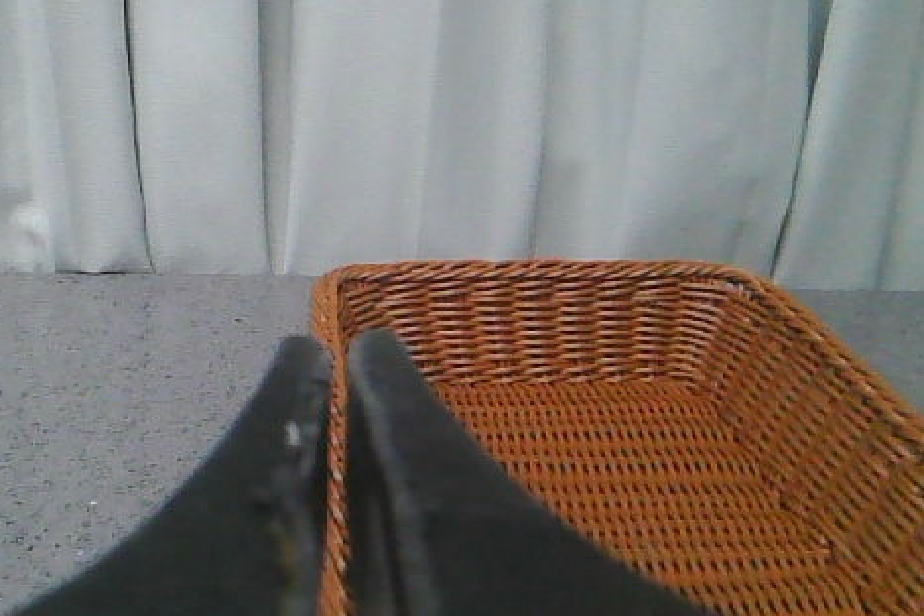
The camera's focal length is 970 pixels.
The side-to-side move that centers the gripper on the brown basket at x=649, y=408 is 16.5 cm right.
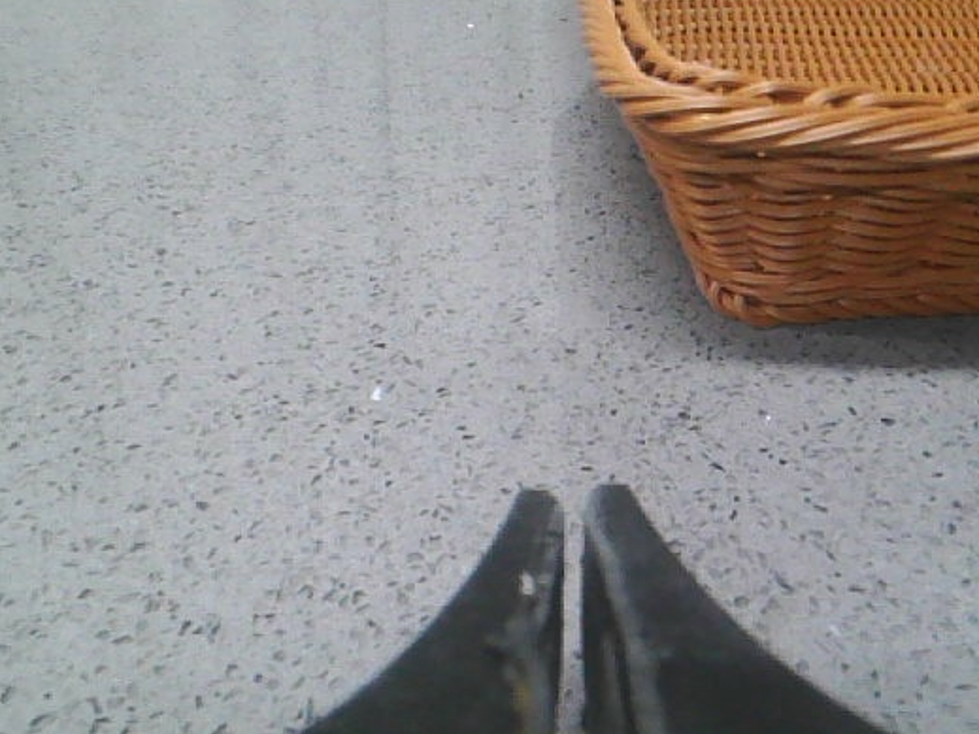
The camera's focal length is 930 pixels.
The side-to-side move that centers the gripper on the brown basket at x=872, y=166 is 6.2 cm right.
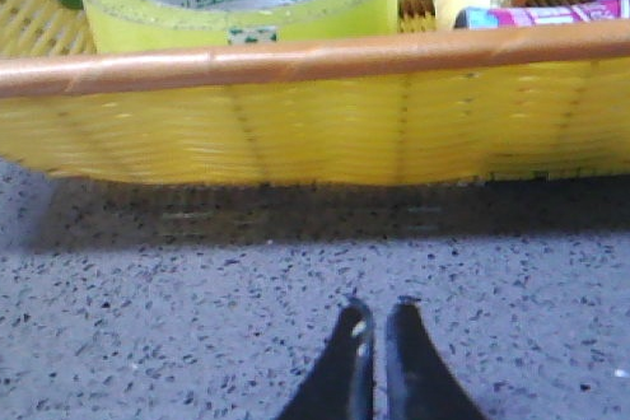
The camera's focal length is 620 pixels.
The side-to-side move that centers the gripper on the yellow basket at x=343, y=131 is 0.8 cm left.
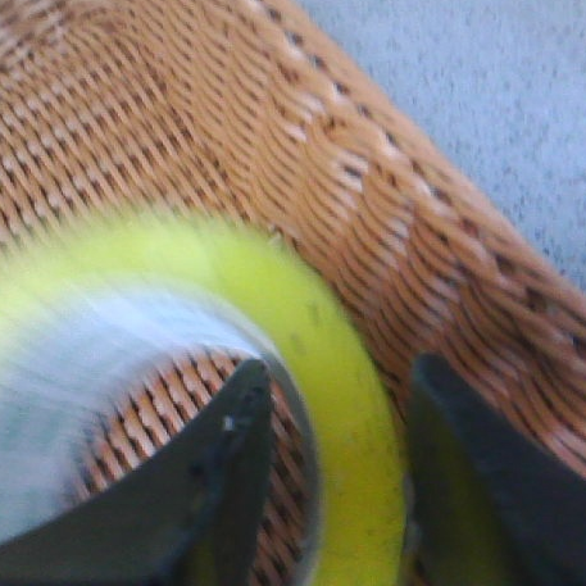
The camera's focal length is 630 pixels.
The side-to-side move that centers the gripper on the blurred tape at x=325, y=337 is 0.2 cm left.
